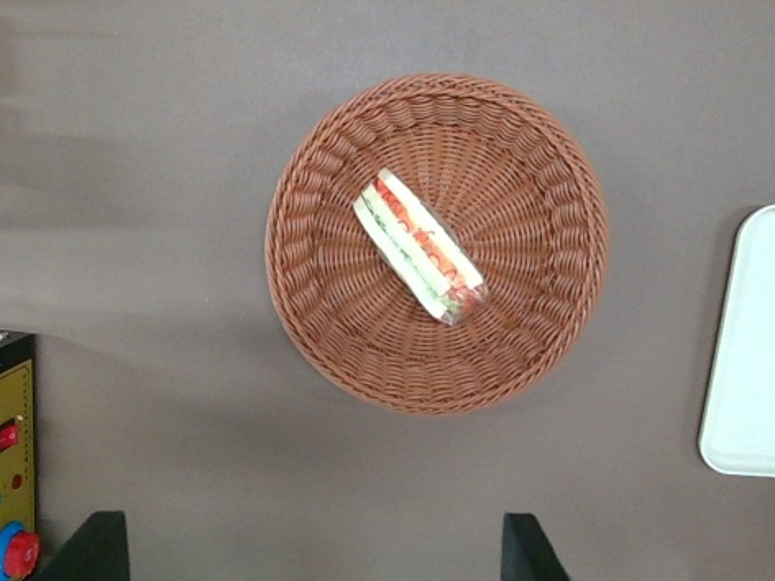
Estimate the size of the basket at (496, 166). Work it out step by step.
Actual size ≈ 28.9 cm
Opposite edges: (383, 403), (490, 83)
Size in the image = √((490 - 383)² + (403 - 83)²) = 337 px
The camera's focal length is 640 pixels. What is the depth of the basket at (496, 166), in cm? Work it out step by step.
Distance from the camera = focal length · actual size / size in the image = 640 · 28.9 / 337 = 54.9 cm
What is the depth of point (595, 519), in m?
0.65
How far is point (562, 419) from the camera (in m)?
0.63
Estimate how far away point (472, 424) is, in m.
0.64
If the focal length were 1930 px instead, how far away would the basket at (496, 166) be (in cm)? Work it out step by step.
Distance from the camera = focal length · actual size / size in the image = 1930 · 28.9 / 337 = 165.5 cm
